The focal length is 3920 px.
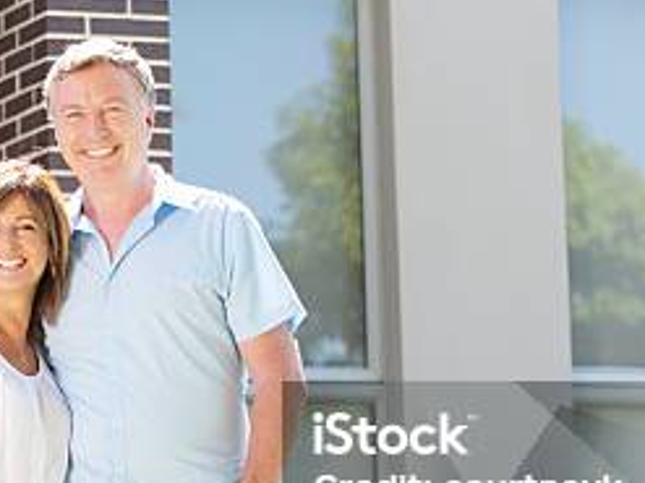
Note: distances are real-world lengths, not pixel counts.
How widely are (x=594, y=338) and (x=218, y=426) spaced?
642cm

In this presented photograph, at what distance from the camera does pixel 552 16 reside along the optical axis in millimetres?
13750

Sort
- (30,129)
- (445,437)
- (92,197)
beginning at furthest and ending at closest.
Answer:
(445,437), (30,129), (92,197)

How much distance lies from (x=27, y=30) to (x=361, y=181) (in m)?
2.91

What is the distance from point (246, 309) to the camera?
7.60 meters

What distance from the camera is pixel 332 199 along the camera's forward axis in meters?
13.6

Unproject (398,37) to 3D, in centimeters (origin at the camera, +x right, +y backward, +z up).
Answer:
(26, -1350, 70)

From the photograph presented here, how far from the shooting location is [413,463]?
13.4 meters

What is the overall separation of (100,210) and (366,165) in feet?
19.5

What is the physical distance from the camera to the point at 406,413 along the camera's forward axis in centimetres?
1338

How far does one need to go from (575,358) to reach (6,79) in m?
3.35

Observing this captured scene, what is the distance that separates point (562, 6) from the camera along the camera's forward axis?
1404cm

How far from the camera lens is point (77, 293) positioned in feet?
25.2

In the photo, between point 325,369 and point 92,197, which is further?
point 325,369

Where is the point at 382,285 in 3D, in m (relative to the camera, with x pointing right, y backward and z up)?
(0.21, -13.55, -0.15)

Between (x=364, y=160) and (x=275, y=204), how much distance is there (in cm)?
36

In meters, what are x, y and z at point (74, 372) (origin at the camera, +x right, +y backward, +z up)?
(-0.49, -7.68, -0.26)

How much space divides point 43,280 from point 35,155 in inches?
131

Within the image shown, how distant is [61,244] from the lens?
7583 mm

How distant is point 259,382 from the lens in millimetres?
7630

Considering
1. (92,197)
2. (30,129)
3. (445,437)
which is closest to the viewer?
(92,197)

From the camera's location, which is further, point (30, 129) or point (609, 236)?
point (609, 236)
